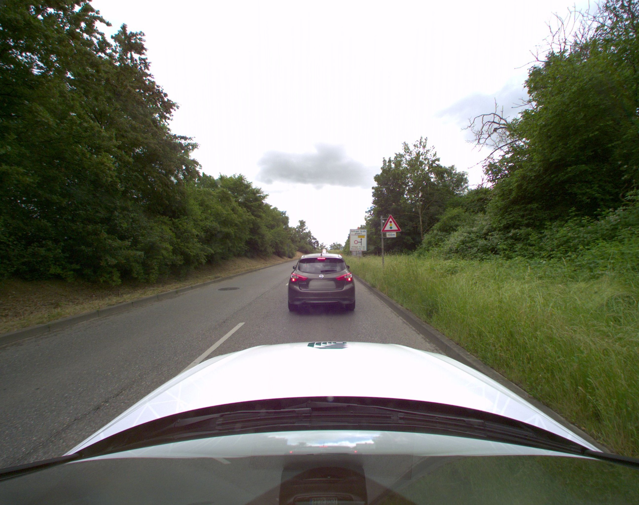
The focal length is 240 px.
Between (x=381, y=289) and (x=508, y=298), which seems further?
(x=381, y=289)

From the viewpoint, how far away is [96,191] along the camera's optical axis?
877 centimetres

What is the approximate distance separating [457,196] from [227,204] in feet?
94.8

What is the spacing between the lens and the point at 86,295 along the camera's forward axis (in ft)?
23.8

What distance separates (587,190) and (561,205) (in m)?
1.96

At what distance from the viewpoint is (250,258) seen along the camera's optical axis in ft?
86.6

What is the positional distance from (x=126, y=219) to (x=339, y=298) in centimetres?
855

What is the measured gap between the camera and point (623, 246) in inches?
264

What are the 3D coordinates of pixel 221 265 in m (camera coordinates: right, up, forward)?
(-7.62, -1.04, 17.79)

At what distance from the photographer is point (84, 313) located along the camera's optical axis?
5506 millimetres

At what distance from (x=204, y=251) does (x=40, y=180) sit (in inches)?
296

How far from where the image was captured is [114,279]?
820cm

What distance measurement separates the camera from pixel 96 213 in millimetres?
8323

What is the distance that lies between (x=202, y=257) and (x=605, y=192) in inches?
724

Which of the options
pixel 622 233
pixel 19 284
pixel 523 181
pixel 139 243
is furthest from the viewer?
pixel 523 181

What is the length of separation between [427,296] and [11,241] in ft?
29.0

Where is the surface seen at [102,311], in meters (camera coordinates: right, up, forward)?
(-5.49, -1.46, 5.92)

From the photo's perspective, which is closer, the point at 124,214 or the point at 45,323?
the point at 45,323

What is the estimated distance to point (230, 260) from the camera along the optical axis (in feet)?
68.0

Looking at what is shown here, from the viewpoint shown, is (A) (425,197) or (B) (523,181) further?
(A) (425,197)

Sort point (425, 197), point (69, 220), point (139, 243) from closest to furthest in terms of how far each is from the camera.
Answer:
point (69, 220)
point (139, 243)
point (425, 197)

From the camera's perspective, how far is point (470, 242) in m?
14.6

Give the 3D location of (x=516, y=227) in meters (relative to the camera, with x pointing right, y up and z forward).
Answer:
(10.19, 1.21, 12.68)
